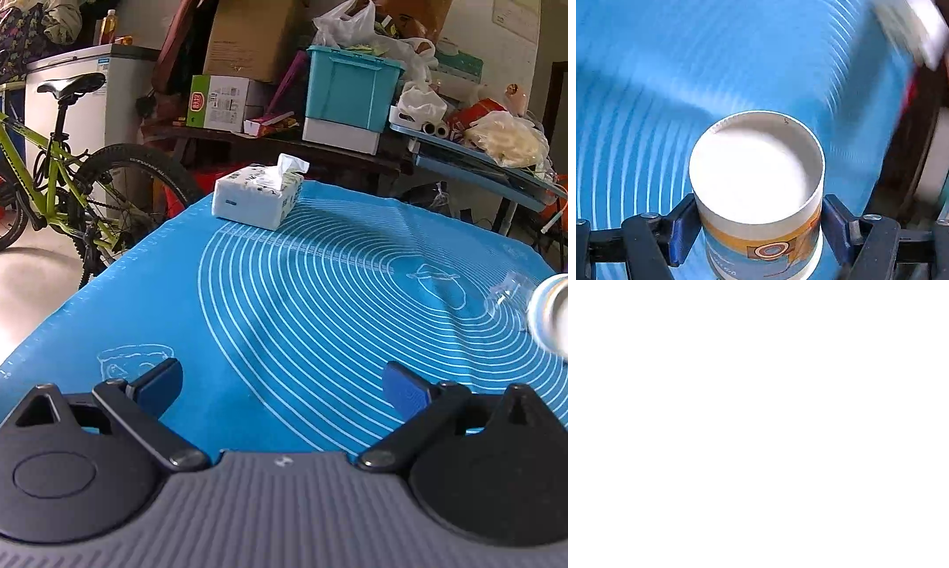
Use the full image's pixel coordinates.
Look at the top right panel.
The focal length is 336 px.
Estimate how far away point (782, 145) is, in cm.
11.5
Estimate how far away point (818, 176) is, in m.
0.107
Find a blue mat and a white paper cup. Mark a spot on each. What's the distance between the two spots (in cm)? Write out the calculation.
Blue mat: at (584, 36), depth ~ 14.7 cm
White paper cup: at (759, 197), depth ~ 10.4 cm
Gap across the image ~ 11.2 cm
Depth gap = 14.7 - 10.4 = 4.3 cm
Distance = sqrt(gap across the image**2 + depth gap**2) = sqrt(11.2**2 + 4.3**2) = 12.0 cm
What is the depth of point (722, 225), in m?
0.104
